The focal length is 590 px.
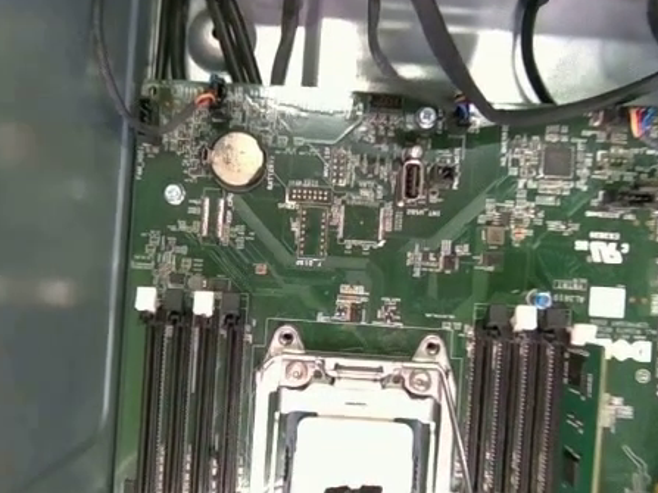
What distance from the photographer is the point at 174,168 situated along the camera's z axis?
0.743ft

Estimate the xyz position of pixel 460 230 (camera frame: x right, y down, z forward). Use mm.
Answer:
(51, -6, 227)

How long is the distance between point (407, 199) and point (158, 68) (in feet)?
0.38

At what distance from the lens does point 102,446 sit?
0.21m

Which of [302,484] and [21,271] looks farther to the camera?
[302,484]

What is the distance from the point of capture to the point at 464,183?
8.99 inches

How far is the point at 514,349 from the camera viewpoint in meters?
0.22

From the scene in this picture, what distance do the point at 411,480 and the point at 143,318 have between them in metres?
0.12

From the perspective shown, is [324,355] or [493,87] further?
[493,87]

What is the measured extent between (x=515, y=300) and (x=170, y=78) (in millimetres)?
166

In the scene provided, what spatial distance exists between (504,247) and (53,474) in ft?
0.58

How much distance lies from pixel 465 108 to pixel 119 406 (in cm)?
17.0

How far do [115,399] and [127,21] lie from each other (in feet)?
0.47

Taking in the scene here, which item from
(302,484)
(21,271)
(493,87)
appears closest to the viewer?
(21,271)

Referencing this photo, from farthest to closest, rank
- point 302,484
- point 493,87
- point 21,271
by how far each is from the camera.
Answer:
1. point 493,87
2. point 302,484
3. point 21,271

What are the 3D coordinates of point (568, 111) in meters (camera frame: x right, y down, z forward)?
(0.089, -0.050, 0.220)

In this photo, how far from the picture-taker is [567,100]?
24.3 centimetres

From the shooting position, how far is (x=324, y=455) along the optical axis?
0.21m

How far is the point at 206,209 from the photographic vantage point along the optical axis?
22.6 cm

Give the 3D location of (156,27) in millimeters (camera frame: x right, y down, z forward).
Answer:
(-72, -91, 244)

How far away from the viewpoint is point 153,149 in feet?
0.74

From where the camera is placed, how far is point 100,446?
0.691ft
